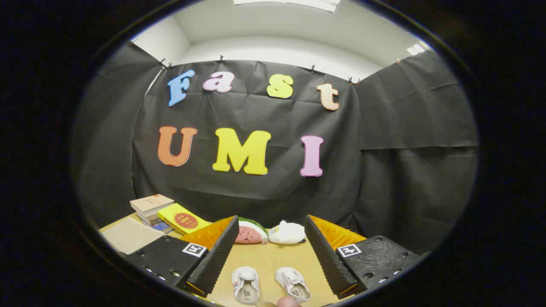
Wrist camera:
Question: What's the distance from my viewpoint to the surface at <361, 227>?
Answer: 803 millimetres

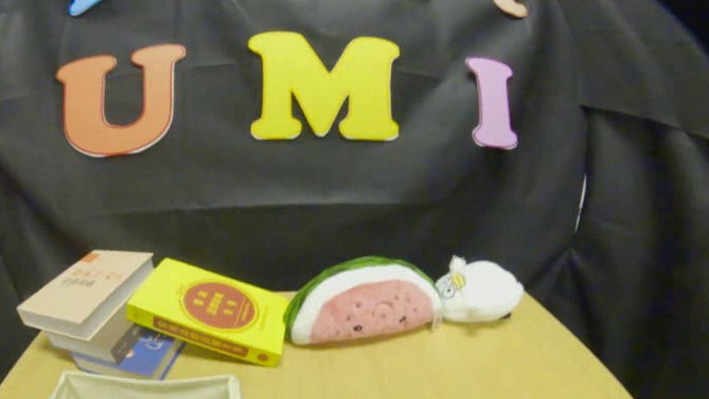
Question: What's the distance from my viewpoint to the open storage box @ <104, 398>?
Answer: 224 millimetres

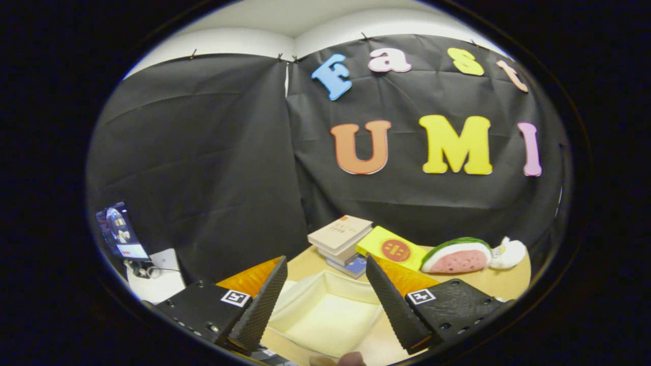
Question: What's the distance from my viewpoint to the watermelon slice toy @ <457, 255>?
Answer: 381 millimetres

